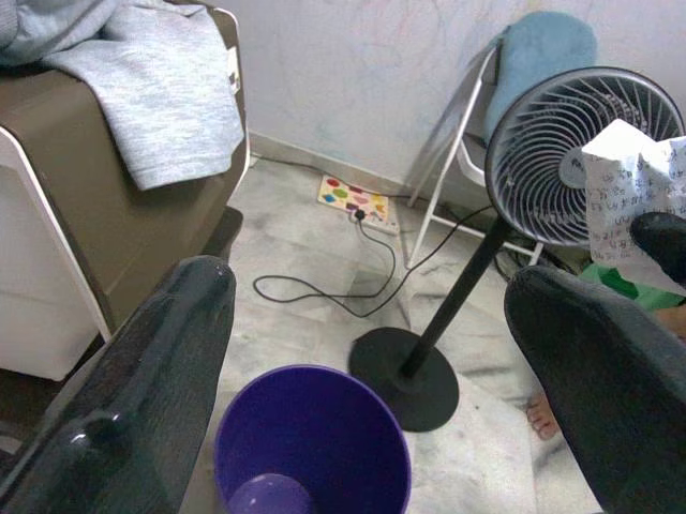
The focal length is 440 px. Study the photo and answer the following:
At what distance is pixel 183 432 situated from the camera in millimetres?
72

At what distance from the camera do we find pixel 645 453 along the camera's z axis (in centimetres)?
6.4

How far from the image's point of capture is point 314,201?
1528mm

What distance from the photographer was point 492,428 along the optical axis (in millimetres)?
1078

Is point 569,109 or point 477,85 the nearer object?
point 569,109

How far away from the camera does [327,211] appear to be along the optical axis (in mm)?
1511

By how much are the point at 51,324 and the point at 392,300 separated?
1.027m

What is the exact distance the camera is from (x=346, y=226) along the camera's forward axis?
1485 mm

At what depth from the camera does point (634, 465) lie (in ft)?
0.217

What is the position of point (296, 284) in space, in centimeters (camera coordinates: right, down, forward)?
(-13.1, 7.8, 121.6)

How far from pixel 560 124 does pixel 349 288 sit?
0.781 m

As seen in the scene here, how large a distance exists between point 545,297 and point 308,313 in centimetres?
108.3

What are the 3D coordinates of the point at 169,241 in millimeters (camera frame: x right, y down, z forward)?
(-148, -13, 371)

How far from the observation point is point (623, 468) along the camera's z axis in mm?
68

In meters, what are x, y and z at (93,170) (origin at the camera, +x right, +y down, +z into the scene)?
(-0.154, -0.053, 0.269)

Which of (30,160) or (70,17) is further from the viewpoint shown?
(70,17)

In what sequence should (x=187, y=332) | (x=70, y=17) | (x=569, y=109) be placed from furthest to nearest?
(x=569, y=109) > (x=70, y=17) > (x=187, y=332)

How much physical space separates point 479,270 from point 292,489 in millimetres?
546

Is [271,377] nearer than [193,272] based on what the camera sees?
No

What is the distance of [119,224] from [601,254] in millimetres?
313

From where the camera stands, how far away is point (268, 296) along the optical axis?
3.782ft

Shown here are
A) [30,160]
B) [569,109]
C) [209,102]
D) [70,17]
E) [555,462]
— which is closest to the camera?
[30,160]

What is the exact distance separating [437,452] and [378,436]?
0.382 metres
